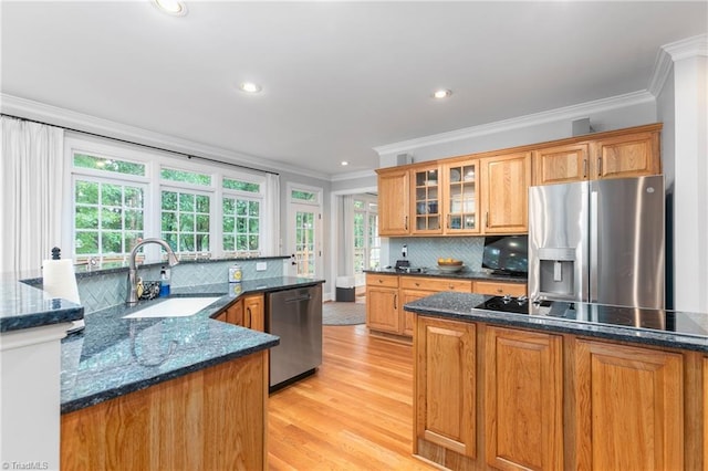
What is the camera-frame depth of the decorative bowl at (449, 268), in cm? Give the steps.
Edge pixels: (438, 269), (465, 267)
Physical size across the line of sight ≈ 33.7 cm
Size in the image = √((465 - 438)² + (269 - 267)²) = 27 px
Focal length ≈ 330 px
Distance = focal length · physical size / size in the image = 330 · 33.7 / 27 = 411.9 cm
